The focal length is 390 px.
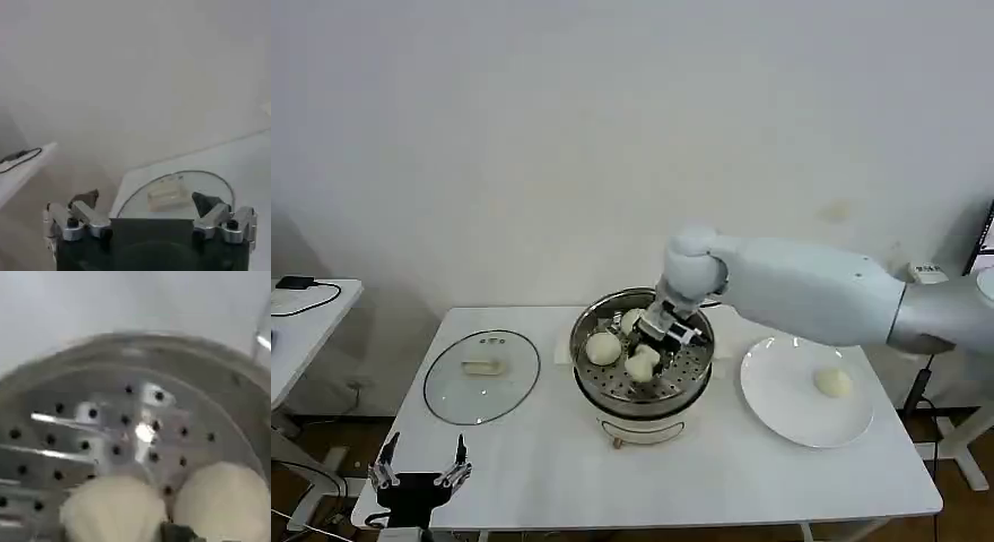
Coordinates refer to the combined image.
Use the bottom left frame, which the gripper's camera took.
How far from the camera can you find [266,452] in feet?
0.975

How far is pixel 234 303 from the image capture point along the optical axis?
20.21 inches

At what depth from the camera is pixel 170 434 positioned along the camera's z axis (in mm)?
285

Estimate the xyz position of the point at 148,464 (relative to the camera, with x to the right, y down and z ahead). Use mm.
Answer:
(9, 42, 283)

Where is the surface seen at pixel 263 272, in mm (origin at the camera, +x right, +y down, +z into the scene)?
(163, -171, 535)

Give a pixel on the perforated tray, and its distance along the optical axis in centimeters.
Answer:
(11, 504), 24.4 centimeters

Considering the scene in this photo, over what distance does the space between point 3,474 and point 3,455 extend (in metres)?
0.012

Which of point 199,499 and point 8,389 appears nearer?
point 8,389

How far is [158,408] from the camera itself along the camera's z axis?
0.281 meters

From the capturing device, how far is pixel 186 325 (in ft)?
1.581

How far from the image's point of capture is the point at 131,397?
279 millimetres

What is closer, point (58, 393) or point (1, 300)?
point (58, 393)

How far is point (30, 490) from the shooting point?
0.821 ft

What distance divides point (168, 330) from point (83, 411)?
0.242m

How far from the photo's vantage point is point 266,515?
10.70 inches

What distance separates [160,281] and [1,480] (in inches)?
12.73
